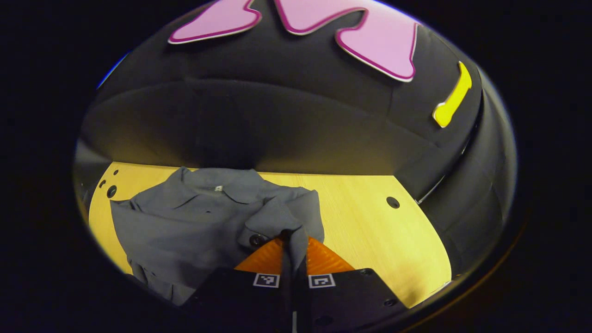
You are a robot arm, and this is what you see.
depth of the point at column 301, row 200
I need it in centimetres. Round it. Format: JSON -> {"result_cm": 27}
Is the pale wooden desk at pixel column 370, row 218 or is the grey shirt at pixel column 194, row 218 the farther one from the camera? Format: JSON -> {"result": "pale wooden desk"}
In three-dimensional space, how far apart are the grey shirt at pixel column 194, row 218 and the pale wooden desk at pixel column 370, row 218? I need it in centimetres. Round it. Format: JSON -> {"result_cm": 37}
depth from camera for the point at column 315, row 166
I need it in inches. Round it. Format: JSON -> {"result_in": 14}
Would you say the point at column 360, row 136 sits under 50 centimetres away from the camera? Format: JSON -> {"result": true}
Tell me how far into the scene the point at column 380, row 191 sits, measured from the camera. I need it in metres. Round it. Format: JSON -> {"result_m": 0.39}
